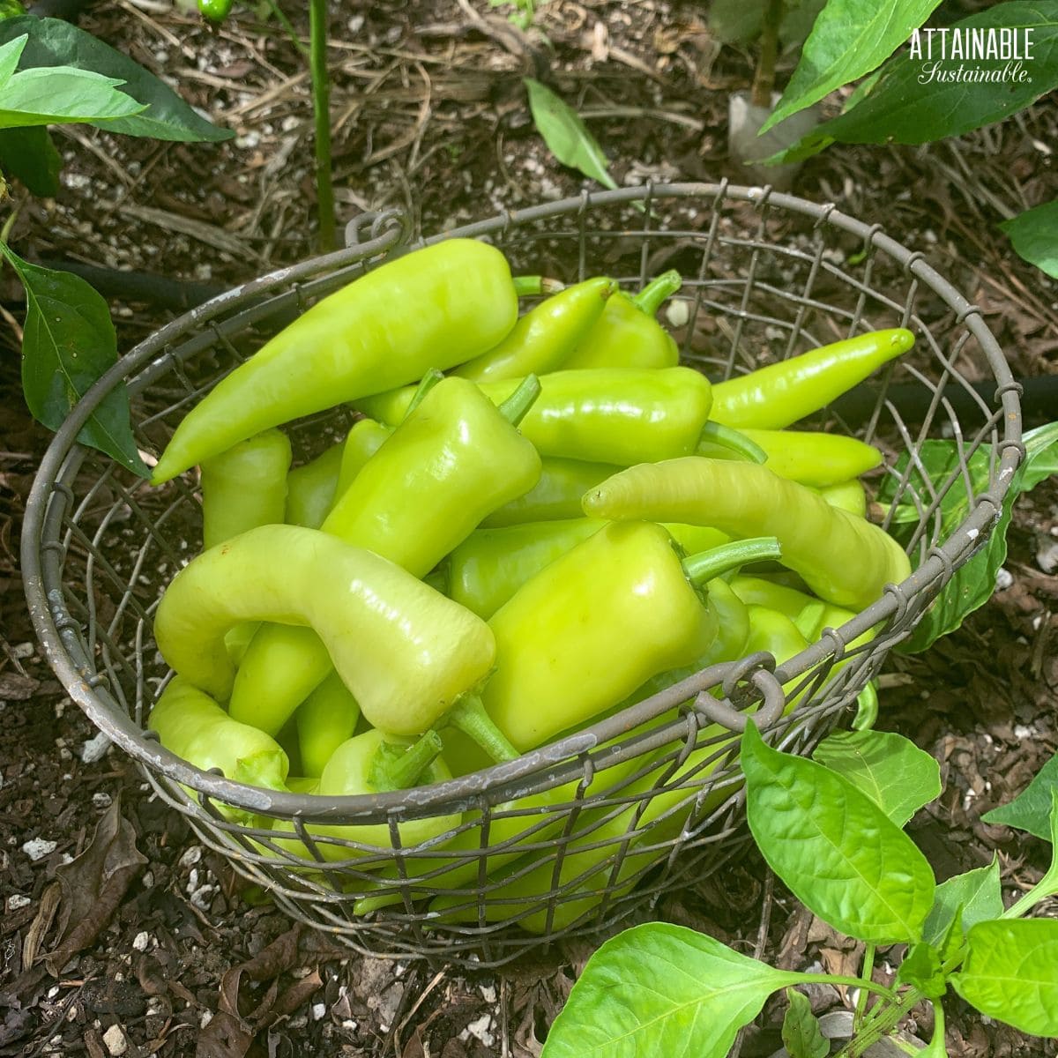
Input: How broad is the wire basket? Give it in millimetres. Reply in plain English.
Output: Probably around 339 mm.
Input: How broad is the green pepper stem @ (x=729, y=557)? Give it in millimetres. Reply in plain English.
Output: Probably around 9 mm.
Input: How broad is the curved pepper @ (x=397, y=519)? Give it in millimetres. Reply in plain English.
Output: Probably around 40 mm.
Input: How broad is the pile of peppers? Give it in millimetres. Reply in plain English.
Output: Probably around 295 mm.
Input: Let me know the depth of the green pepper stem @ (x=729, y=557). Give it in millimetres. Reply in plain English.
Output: I'd estimate 493 mm.
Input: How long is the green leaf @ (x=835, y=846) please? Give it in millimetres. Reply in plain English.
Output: Probably 80 mm.
